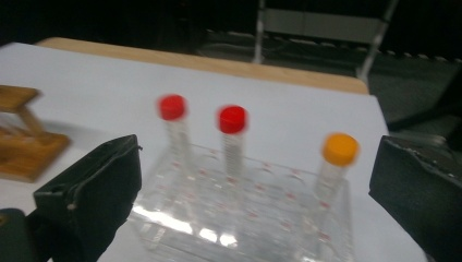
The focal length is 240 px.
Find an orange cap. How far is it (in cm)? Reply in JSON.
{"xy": [340, 150], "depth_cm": 14.3}
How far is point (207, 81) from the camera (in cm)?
43.7
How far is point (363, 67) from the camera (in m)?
1.545
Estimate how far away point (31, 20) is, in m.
1.074
